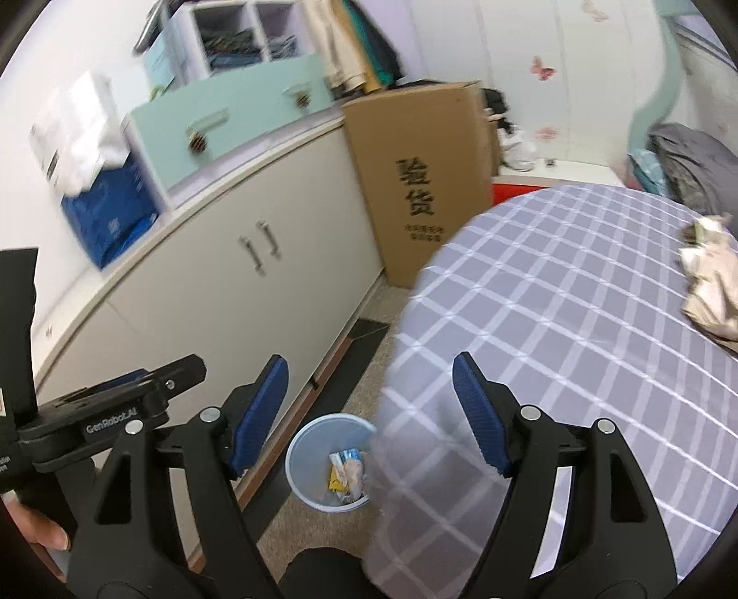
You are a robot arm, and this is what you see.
Prompt: am i right that the spot at pixel x=523, y=102 is further from camera than the spot at pixel x=531, y=283
[A] No
[B] Yes
Response: B

Prompt: Can you tell how far the spot at pixel x=478, y=237 is from the camera?
[A] 580 millimetres
[B] 145 millimetres
[C] 73 millimetres
[D] 290 millimetres
Response: D

Prompt: What's the distance to the spot at pixel x=221, y=129 from the camera position?
[A] 622 millimetres
[B] 358 millimetres
[C] 1080 millimetres
Response: A

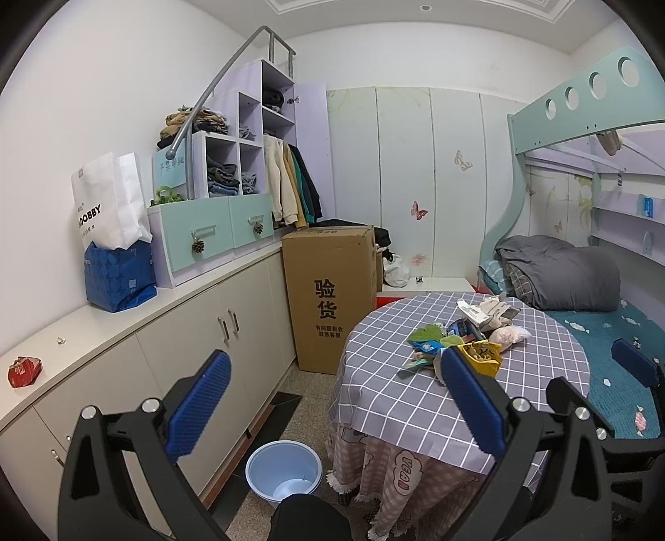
Prompt: am i right that the spot at pixel x=197, y=321 is further from camera than the spot at pixel x=506, y=263
[A] Yes
[B] No
Response: B

Prompt: Can you tell how far the spot at pixel x=296, y=197 is from the camera?
[A] 695 millimetres
[B] 3023 millimetres
[C] 1449 millimetres
Response: C

Prompt: What's the distance to the spot at pixel x=486, y=411 from the camera position?
[A] 68 millimetres
[B] 310 millimetres
[C] 187 millimetres
[D] 113 millimetres
Response: A

